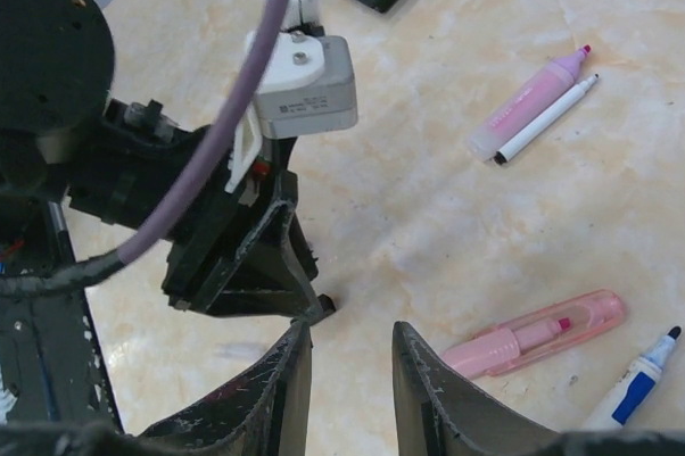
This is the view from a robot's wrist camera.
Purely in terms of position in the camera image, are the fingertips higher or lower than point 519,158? In the camera image, the fingertips appear lower than point 519,158.
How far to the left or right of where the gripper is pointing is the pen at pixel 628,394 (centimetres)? Roughly 14 centimetres right for the pen at pixel 628,394.
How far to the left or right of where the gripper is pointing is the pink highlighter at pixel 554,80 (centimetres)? Roughly 13 centimetres right for the pink highlighter at pixel 554,80.
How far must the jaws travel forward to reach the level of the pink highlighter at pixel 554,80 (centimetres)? Around 22 centimetres forward.
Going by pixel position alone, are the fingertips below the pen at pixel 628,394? No.
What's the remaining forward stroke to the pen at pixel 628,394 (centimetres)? Roughly 3 centimetres.
